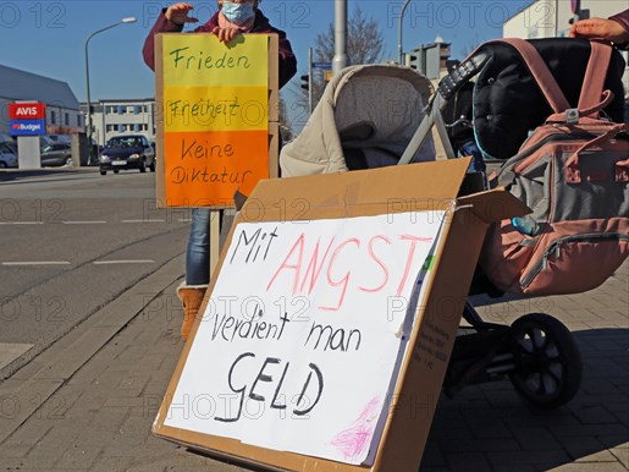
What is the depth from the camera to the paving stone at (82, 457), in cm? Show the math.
Edges: (58, 461), (96, 459)
Physical span across the view ≈ 17.2 cm
Apparent span = √((96 − 58)² + (461 − 459)²) = 38 px
Focal length ≈ 800 px
Depth = focal length × physical span ÷ apparent span = 800 × 17.2 ÷ 38 = 362.1 cm
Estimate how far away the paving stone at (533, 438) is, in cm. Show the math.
Edges: (514, 438), (554, 438)
Physical span across the view ≈ 18.0 cm
Apparent span = 554 − 514 = 40 px
Depth = focal length × physical span ÷ apparent span = 800 × 18.0 ÷ 40 = 360.0 cm
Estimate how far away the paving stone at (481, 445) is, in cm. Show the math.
Edges: (435, 446), (518, 445)
Physical span across the view ≈ 36.6 cm
Apparent span = √((518 − 435)² + (446 − 445)²) = 83 px
Depth = focal length × physical span ÷ apparent span = 800 × 36.6 ÷ 83 = 352.8 cm
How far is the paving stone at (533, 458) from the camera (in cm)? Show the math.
Edges: (489, 454), (568, 458)
Physical span across the view ≈ 33.1 cm
Apparent span = √((568 − 489)² + (458 − 454)²) = 79 px
Depth = focal length × physical span ÷ apparent span = 800 × 33.1 ÷ 79 = 335.2 cm
